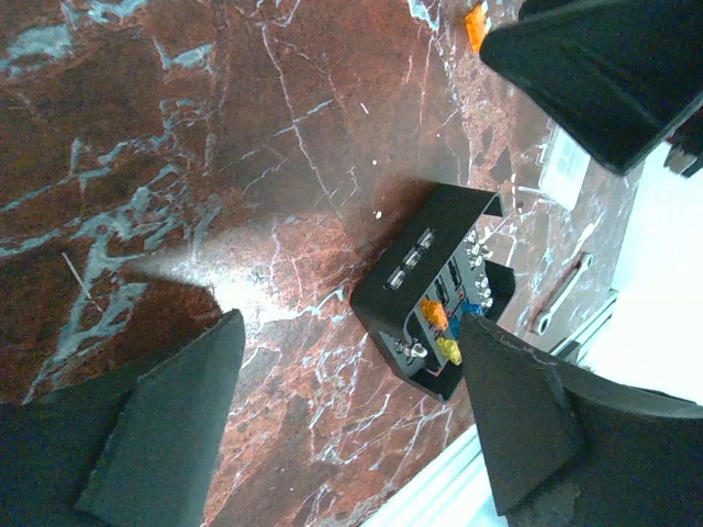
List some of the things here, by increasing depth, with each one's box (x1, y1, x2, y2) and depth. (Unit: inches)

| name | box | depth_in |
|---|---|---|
| black metal box | [350, 184, 515, 402] | 7.6 |
| yellow plastic piece | [421, 299, 449, 330] | 7.8 |
| yellow plastic piece | [437, 338, 461, 366] | 8.8 |
| blue plastic piece | [461, 301, 484, 316] | 9.1 |
| metal wrench | [532, 253, 594, 336] | 16.3 |

